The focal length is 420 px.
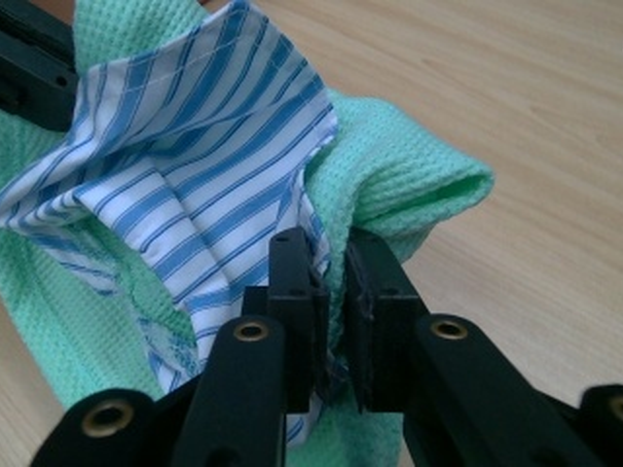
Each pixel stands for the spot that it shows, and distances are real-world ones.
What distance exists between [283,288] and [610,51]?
32.8 cm

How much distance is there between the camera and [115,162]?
10.7 cm

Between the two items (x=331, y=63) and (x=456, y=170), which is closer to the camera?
(x=456, y=170)

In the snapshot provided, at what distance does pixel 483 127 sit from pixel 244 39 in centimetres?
20.1

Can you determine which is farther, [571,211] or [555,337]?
[571,211]

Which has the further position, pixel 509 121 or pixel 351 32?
pixel 351 32

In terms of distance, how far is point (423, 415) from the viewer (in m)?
0.068

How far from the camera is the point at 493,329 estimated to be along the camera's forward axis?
0.191m

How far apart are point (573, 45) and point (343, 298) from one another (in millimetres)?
305

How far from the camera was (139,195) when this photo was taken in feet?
0.324

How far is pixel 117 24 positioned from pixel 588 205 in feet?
0.760

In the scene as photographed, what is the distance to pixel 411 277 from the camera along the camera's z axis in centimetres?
20.5

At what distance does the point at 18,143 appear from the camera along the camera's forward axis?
4.83 inches

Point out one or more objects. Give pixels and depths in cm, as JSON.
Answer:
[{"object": "striped cloth", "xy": [187, 166], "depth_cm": 11.5}]

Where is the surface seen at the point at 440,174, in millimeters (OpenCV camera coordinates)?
(28, -13, 93)

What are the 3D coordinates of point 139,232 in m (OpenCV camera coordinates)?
(-0.040, 0.000, 0.095)

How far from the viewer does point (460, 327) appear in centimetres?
6.9

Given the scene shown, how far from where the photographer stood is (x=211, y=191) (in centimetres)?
11.1
